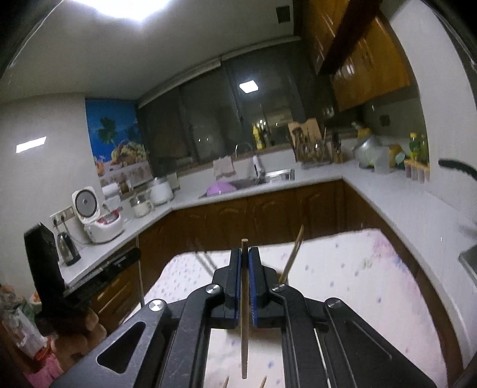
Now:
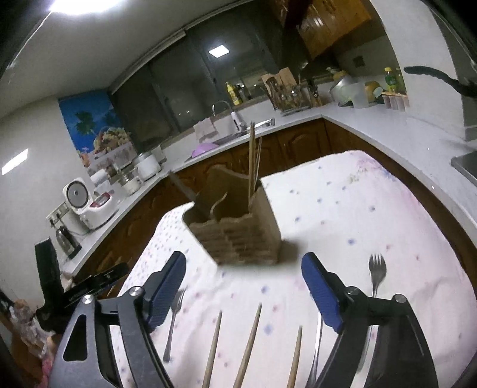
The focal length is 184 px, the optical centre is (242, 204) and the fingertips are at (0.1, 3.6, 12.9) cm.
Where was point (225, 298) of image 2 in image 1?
[233, 365]
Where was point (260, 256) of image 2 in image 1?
[269, 331]
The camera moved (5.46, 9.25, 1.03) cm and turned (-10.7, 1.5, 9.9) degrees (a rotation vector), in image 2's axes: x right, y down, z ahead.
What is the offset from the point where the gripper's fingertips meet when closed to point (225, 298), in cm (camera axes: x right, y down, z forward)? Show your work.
In image 1: (233, 365)
Lens distortion: too large to triangulate
Depth by eye ≈ 29.8 cm
Right of the camera ≈ -2.9 cm
Down from the camera ≈ 16.7 cm
From the fingertips = (right, down, depth) - fingertips = (-2.9, 16.7, 29.8) - (0.1, 3.6, 12.9) = (-3.0, 13.1, 16.9) cm
Is that point where the fingertips would close? no
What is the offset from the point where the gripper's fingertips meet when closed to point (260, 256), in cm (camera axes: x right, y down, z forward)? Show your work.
In image 1: (269, 331)
Lens distortion: too large to triangulate
Depth by eye ≈ 32.5 cm
Right of the camera ≈ 3.3 cm
Down from the camera ≈ 9.3 cm
From the fingertips = (right, down, depth) - fingertips = (3.3, 9.3, 32.5) - (0.1, 3.6, 12.9) = (3.2, 5.7, 19.6) cm
Is that point where the fingertips would close? no
